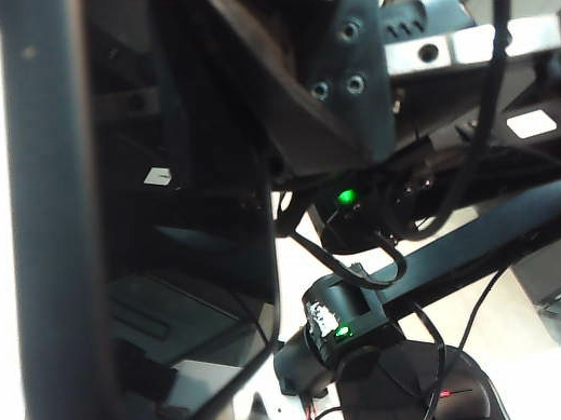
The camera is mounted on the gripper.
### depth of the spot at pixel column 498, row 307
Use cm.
253.4 centimetres

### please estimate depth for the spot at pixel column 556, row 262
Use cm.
277.8 centimetres

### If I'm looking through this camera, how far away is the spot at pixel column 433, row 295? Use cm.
42.5 centimetres

